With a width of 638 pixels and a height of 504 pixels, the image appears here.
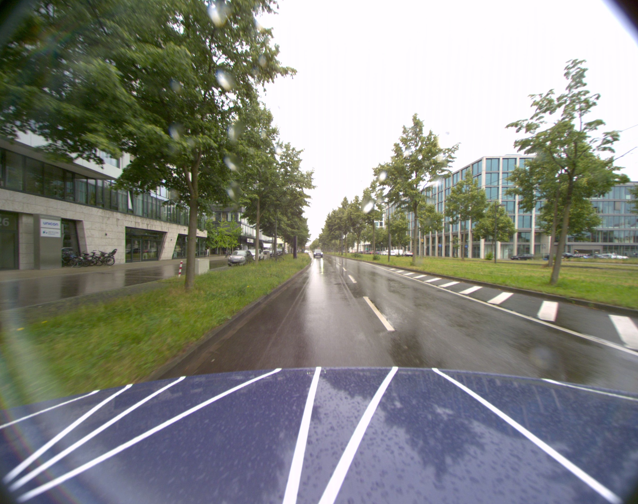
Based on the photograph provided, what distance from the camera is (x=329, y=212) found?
47856 millimetres

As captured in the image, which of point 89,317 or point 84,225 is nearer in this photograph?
point 89,317

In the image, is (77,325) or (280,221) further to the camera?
(280,221)

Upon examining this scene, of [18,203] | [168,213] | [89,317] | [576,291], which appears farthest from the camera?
[168,213]

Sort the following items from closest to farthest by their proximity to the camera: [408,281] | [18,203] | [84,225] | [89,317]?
[89,317] < [408,281] < [18,203] < [84,225]

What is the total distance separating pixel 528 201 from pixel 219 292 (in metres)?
25.5

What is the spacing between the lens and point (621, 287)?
8.40 meters

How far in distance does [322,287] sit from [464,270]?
33.0 feet

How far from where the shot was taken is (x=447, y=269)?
46.9 ft

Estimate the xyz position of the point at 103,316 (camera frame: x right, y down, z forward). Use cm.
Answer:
(-464, 140, 488)

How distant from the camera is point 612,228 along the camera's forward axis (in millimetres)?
53940

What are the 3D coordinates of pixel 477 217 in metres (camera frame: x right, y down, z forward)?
(18.43, -3.96, 26.27)

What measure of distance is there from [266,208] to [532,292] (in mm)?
16779

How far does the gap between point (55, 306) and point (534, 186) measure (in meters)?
28.8

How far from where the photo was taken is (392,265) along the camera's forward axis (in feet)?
61.1

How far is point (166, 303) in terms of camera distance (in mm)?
5699

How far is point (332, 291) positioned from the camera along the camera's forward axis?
28.8ft

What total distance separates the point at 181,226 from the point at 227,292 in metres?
27.9

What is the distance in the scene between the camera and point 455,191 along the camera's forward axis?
2730cm

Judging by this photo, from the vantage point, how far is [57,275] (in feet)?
41.7

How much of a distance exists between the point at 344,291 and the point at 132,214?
2381 centimetres

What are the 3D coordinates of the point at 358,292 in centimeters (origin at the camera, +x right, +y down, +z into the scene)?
(145, 148, 826)
